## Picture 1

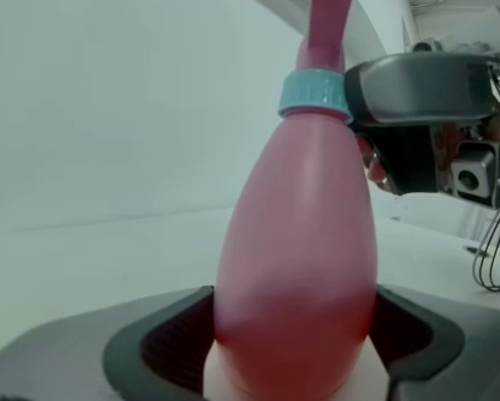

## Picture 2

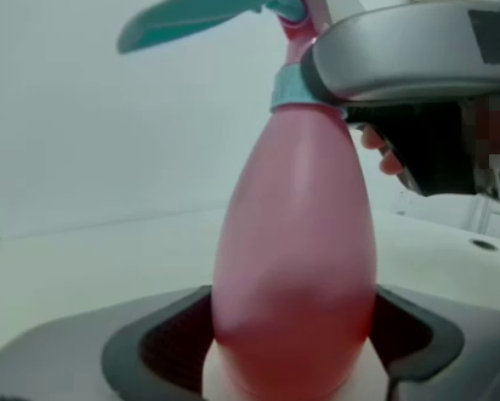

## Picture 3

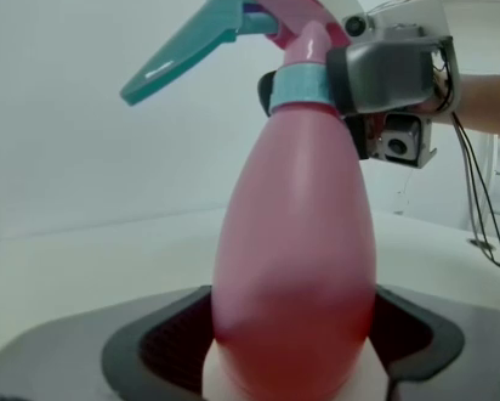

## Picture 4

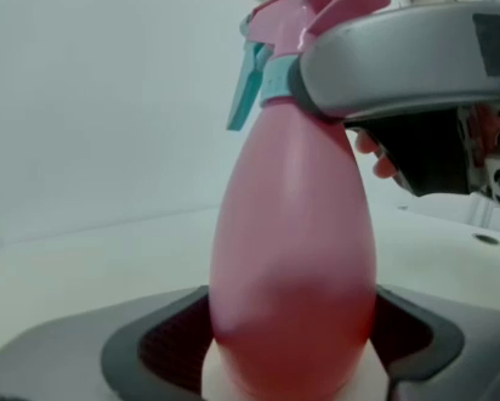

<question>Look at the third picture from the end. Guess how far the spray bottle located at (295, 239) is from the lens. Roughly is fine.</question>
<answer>Approximately 62 mm.</answer>
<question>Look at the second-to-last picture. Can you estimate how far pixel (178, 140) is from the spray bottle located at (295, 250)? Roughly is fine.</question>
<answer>Best guess: 367 mm.</answer>
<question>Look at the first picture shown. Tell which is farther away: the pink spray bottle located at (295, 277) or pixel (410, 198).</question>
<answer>Pixel (410, 198) is the farther one.</answer>
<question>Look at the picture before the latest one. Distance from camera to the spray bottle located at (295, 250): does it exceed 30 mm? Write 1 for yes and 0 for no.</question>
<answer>1</answer>
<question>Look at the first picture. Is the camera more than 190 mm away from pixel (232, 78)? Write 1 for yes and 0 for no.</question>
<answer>1</answer>
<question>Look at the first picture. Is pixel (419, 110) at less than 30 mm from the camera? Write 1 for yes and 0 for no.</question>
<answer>0</answer>
